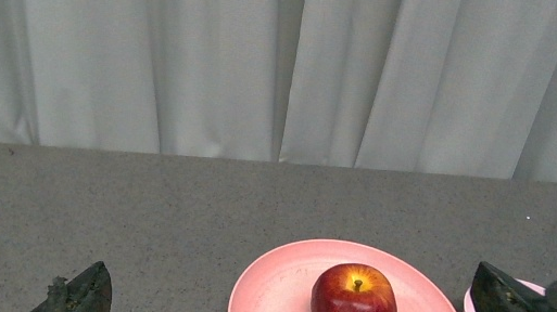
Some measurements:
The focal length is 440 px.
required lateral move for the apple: right
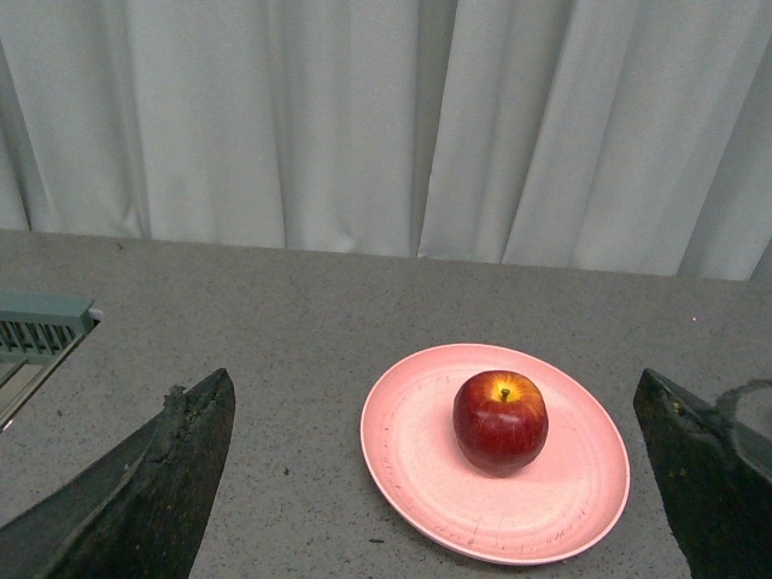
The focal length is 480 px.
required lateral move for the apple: right
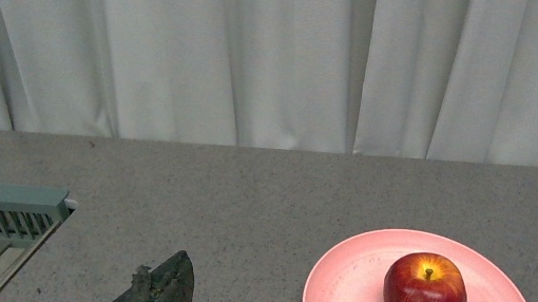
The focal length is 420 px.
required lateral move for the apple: right
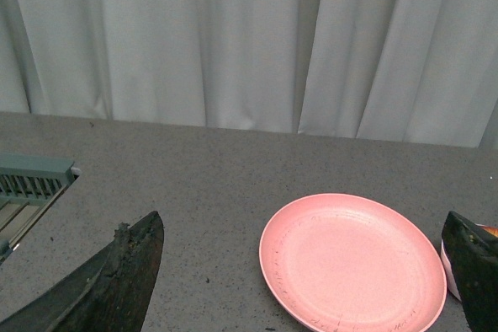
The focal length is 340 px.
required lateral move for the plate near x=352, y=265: right
